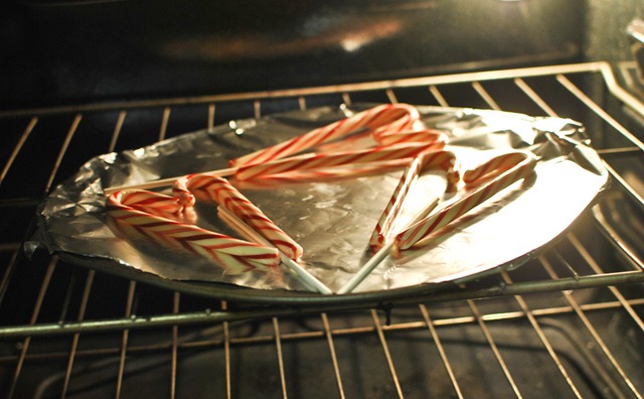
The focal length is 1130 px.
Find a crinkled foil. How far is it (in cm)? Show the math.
Location: (341, 202)
Endpoints: (39, 218), (607, 181)
Size in the image = √((607 - 39)² + (218 - 181)²) = 569 px
Real size ≈ 30.9 cm
Distance = focal length · real size / size in the image = 1130 · 30.9 / 569 = 61.4 cm
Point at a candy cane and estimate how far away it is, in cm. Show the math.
Location: (335, 159)
Endpoints: (234, 175), (444, 145)
Size in the image = √((444 - 234)² + (175 - 145)²) = 212 px
Real size ≈ 12.4 cm
Distance = focal length · real size / size in the image = 1130 · 12.4 / 212 = 66.1 cm
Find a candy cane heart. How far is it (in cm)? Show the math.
Location: (339, 130)
Endpoints: (230, 162), (416, 110)
Size in the image = √((416 - 230)² + (162 - 110)²) = 193 px
Real size ≈ 11.9 cm
Distance = focal length · real size / size in the image = 1130 · 11.9 / 193 = 69.7 cm
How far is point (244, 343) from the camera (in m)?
0.700
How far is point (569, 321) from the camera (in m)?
0.712
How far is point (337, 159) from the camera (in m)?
0.665
